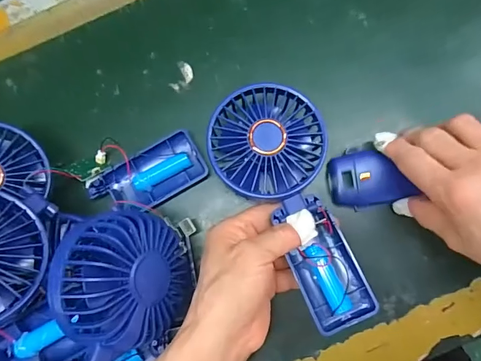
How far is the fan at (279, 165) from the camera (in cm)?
27.7
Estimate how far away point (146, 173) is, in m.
0.295
